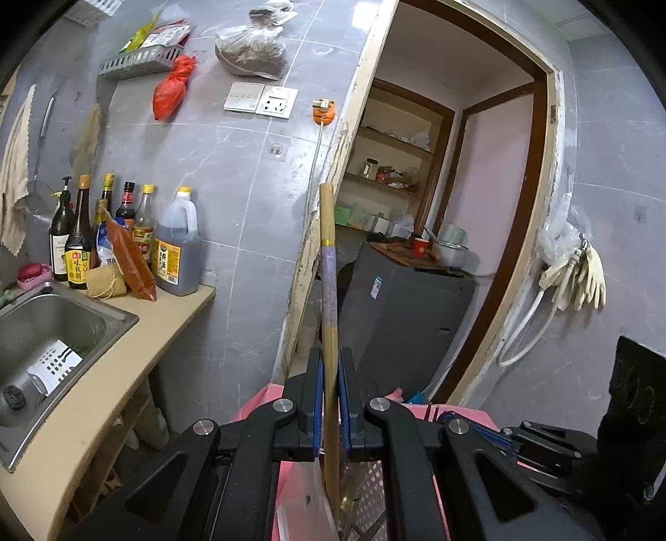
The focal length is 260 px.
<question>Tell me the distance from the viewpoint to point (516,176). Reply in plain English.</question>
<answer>Relative to the camera, point (516,176) sits at a depth of 90.3 cm.</answer>
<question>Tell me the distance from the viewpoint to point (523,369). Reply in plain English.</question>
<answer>Relative to the camera, point (523,369) sits at a depth of 71.3 cm.</answer>
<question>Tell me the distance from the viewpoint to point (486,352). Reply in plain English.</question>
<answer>Relative to the camera, point (486,352) sits at a depth of 80.0 cm.</answer>
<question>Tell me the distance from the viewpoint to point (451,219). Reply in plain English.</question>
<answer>Relative to the camera, point (451,219) sits at a depth of 154.1 cm.</answer>
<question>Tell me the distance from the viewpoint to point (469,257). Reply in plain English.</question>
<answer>Relative to the camera, point (469,257) sits at a depth of 127.0 cm.</answer>
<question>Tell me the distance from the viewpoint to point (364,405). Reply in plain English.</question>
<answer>Relative to the camera, point (364,405) sits at a depth of 8.0 cm.</answer>
